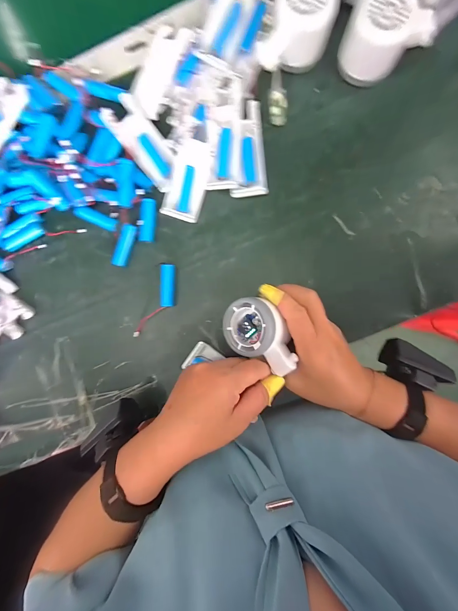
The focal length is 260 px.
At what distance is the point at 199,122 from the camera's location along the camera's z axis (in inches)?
11.55

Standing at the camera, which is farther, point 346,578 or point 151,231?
point 151,231

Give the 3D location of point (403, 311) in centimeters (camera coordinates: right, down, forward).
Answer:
(20.3, 0.7, 30.3)

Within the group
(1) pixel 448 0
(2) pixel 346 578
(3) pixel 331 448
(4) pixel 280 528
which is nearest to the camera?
(2) pixel 346 578

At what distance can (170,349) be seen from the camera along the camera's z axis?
318 millimetres

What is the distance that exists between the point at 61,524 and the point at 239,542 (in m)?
0.191

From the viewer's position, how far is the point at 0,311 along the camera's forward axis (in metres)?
0.319

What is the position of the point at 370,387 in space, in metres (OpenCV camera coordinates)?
(0.145, 0.085, 0.265)

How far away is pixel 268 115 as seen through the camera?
304mm

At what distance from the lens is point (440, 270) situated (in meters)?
0.297

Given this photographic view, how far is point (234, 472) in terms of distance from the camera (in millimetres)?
242

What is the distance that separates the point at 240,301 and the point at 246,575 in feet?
0.695

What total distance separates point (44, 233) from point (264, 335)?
0.305 m

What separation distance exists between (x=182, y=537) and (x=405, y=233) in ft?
1.242

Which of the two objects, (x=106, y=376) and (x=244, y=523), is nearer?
(x=244, y=523)

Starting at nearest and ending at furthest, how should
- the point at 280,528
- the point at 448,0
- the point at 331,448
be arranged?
the point at 280,528 < the point at 331,448 < the point at 448,0

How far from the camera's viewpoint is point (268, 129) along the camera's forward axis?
1.016ft

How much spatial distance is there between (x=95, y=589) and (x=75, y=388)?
19.4cm

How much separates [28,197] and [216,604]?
0.424m

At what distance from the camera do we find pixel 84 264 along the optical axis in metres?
0.325

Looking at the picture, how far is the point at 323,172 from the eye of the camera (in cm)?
30.9

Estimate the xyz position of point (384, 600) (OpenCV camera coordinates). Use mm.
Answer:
(93, 176, 150)
